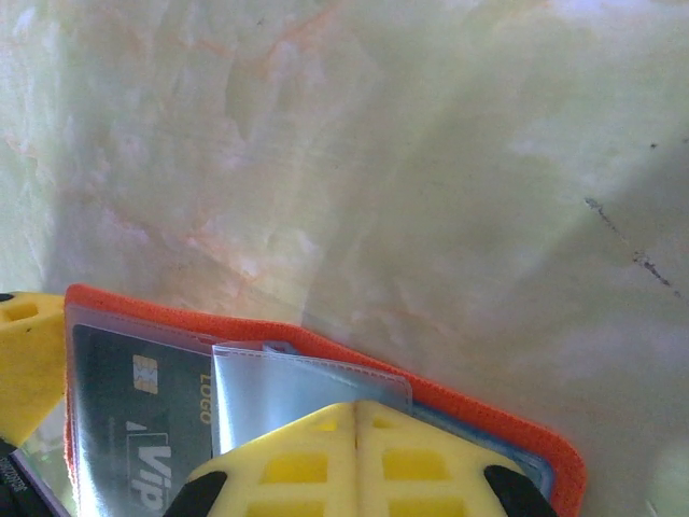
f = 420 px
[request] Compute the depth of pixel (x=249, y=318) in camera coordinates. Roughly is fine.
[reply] 0.12 m from the camera.
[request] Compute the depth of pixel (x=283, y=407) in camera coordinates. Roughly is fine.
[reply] 0.10 m from the camera.
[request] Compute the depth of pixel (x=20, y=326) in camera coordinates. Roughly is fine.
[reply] 0.14 m from the camera.
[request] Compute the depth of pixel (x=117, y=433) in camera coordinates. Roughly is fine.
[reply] 0.13 m from the camera.
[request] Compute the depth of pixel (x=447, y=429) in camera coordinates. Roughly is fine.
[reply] 0.09 m from the camera.
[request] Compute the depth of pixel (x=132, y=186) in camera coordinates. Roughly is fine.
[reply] 0.15 m from the camera.
